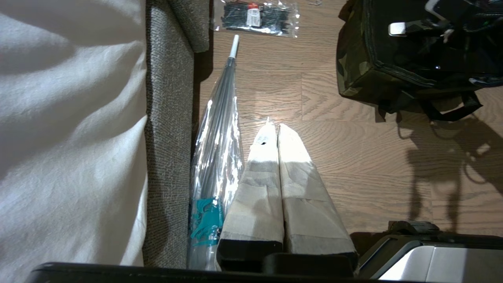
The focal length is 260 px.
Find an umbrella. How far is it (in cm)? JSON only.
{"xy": [217, 161], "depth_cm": 56.3}
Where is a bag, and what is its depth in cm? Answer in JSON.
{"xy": [399, 71], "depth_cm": 50.4}
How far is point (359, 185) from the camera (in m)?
0.62
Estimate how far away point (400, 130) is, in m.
0.64
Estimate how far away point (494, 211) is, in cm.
60.8
